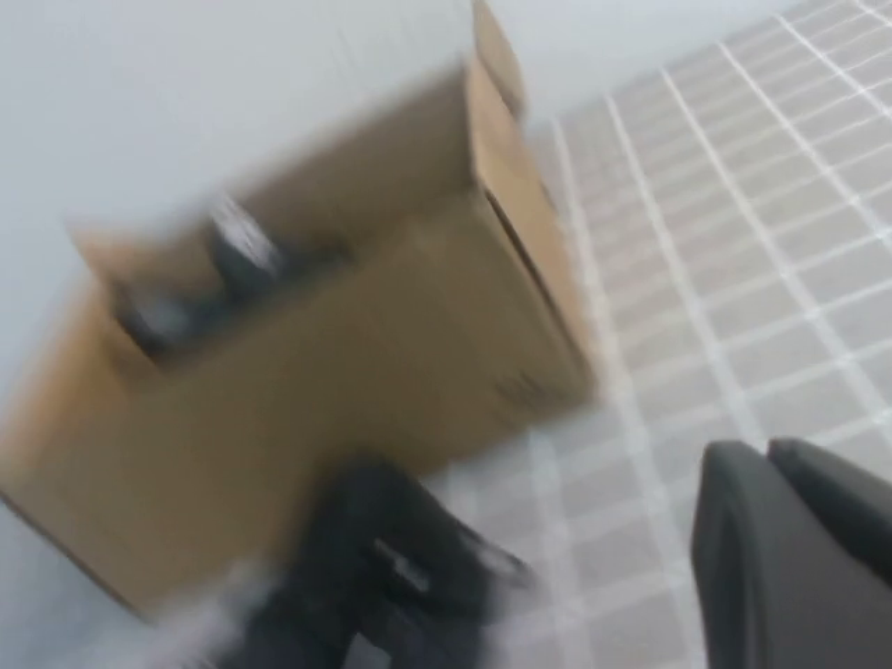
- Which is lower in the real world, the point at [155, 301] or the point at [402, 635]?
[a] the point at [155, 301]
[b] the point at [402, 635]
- b
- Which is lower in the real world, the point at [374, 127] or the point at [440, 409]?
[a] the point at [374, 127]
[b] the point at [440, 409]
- b
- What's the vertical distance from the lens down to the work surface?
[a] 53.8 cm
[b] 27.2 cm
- b
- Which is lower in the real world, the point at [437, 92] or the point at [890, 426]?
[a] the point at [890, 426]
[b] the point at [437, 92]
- a
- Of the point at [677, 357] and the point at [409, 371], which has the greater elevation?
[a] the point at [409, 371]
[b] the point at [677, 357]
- a
